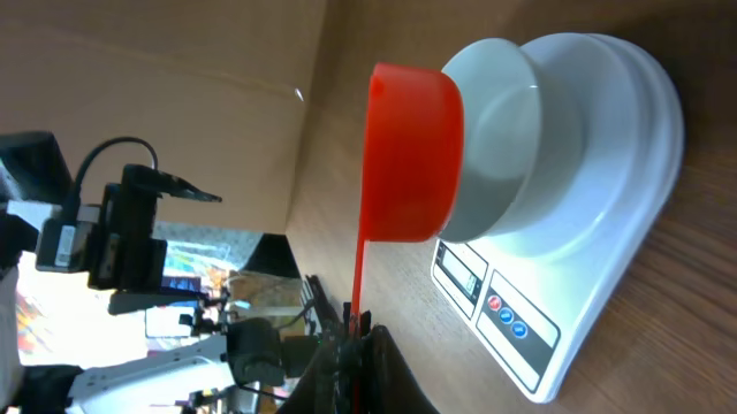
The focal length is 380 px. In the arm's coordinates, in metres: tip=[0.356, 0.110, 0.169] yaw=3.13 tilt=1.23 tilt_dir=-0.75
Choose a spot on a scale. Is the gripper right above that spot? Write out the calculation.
Scale: at (525, 281)
Where the gripper would land: (727, 329)
Error right in the picture ≈ -0.092 m
Error up in the picture ≈ 0.026 m
Picture right, in the arm's axes = (cos(yaw), sin(yaw)) = (cos(3.13), sin(3.13)) = (-1.000, 0.012)
Picture up, in the arm's axes = (-sin(yaw), cos(yaw)) = (-0.012, -1.000)
Move = error right × picture right + error up × picture up = -0.092 × (-1.000, 0.012) + 0.026 × (-0.012, -1.000) = (0.092, -0.027) m
Goal = tip + move = (0.356, 0.110) + (0.092, -0.027) = (0.448, 0.083) m
Distance to move = √(0.092² + (-0.027)²) = 0.096 m
Lined up (within 0.02 m)? 0.096 ≥ 0.02, so no
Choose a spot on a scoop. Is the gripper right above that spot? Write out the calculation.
Scoop: at (412, 145)
Where the gripper would land: (727, 329)
Error right in the picture ≈ 0.013 m, after correcting for the viewing angle (in raw pixels, the point is left of the landing spot)
Error up in the picture ≈ 0.050 m
Picture right, in the arm's axes = (cos(yaw), sin(yaw)) = (cos(3.13), sin(3.13)) = (-1.000, 0.012)
Picture up, in the arm's axes = (-sin(yaw), cos(yaw)) = (-0.012, -1.000)
Move = error right × picture right + error up × picture up = 0.013 × (-1.000, 0.012) + 0.050 × (-0.012, -1.000) = (-0.014, -0.050) m
Goal = tip + move = (0.356, 0.110) + (-0.014, -0.050) = (0.342, 0.060) m
Distance to move = √((-0.014)² + (-0.050)²) = 0.052 m
Lined up (within 0.02 m)? 0.052 ≥ 0.02, so no
